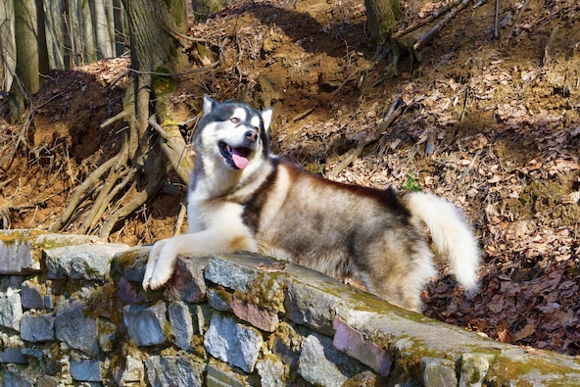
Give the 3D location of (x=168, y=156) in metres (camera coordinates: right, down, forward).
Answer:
(-1.50, -0.46, 7.95)

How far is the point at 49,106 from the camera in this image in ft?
34.7

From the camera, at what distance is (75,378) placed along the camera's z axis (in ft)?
16.8

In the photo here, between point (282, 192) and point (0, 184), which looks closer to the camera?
point (282, 192)

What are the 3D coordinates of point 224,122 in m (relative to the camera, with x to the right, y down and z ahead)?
(-0.47, -0.51, 4.65)

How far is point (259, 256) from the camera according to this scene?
4.09 meters

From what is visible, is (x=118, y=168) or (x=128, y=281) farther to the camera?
(x=118, y=168)

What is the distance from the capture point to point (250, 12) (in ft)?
32.4

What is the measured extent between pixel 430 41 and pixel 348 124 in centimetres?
145

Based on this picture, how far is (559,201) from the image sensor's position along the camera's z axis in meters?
5.52

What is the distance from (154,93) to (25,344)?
13.1 ft

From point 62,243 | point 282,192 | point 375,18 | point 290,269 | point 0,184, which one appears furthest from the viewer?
point 0,184

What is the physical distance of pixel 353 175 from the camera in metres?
7.06

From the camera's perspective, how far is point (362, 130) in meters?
7.48

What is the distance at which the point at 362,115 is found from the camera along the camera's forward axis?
7753mm

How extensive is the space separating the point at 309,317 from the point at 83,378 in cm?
252

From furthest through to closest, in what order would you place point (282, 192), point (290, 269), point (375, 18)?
point (375, 18) > point (282, 192) > point (290, 269)

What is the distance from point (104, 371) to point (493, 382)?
131 inches

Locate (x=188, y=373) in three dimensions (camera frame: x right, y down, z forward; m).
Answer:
(-0.65, 1.16, 4.15)

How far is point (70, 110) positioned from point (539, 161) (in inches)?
288

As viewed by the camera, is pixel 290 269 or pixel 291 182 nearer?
pixel 290 269

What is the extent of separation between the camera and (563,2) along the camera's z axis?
7.24 m

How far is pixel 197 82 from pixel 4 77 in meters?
5.88
